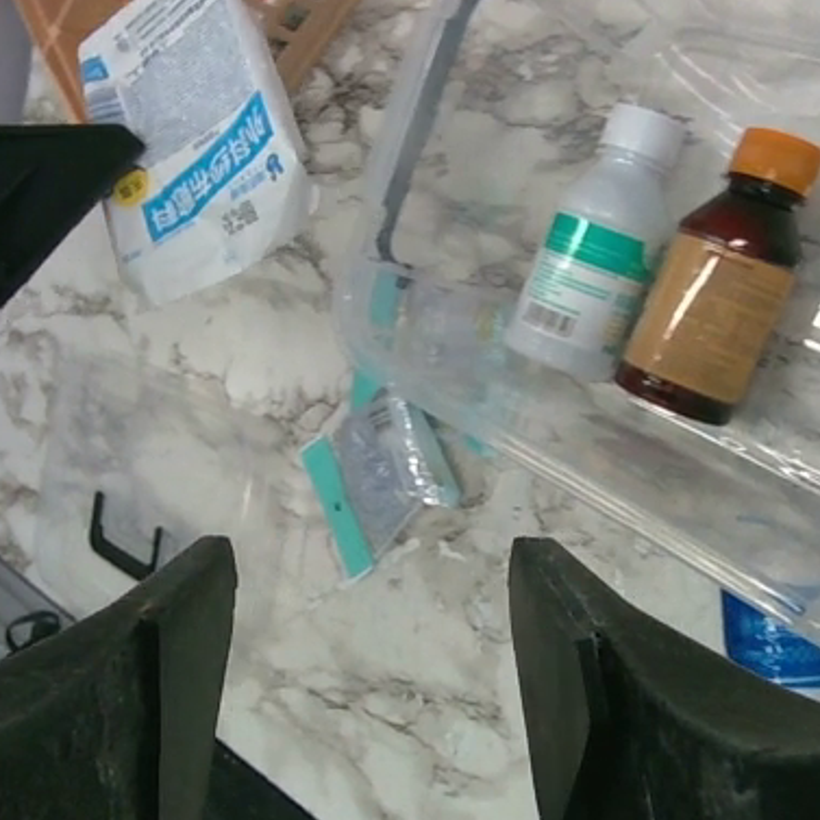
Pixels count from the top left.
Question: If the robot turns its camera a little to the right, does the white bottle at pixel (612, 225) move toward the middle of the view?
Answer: Yes

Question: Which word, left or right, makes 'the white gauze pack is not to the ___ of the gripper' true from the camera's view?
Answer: Right

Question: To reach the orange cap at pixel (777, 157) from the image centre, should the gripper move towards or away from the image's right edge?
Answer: Towards

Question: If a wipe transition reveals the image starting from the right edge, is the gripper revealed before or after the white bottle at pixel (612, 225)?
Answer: After

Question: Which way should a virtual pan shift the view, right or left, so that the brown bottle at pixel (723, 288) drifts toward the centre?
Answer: Right

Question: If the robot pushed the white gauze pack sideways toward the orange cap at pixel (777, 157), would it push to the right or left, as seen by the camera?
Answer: Right

